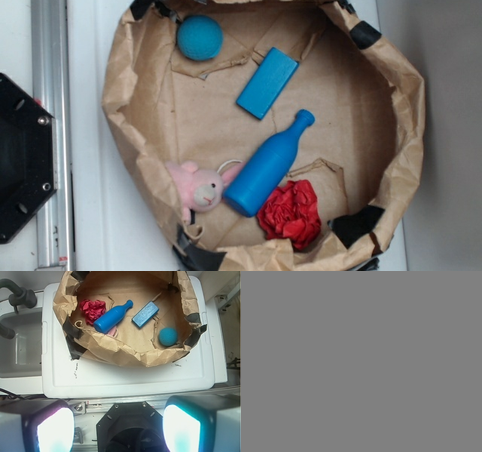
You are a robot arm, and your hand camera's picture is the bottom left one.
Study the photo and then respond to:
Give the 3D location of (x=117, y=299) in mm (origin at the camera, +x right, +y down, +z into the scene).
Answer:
(6, -154, 298)

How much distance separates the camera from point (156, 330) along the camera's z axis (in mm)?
290

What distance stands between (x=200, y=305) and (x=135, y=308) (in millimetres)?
180

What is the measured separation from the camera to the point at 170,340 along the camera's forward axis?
0.266 metres

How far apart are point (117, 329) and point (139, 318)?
55 mm

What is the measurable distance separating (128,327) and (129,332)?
1.3 cm

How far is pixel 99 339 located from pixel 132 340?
11.5cm

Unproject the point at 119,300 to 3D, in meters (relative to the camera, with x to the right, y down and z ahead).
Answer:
(0.012, -0.151, 0.298)

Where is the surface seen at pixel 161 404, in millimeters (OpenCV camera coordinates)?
(117, 100, 300)

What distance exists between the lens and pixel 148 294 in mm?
299

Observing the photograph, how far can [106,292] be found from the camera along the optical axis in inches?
11.77

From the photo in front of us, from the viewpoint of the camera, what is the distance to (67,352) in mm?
309

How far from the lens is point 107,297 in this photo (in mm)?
299

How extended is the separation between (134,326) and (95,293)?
0.124 metres

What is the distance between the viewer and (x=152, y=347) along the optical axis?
11.29 inches

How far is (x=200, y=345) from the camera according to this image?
1.016 feet

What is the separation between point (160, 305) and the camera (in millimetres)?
295

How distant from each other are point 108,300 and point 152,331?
5.10 inches
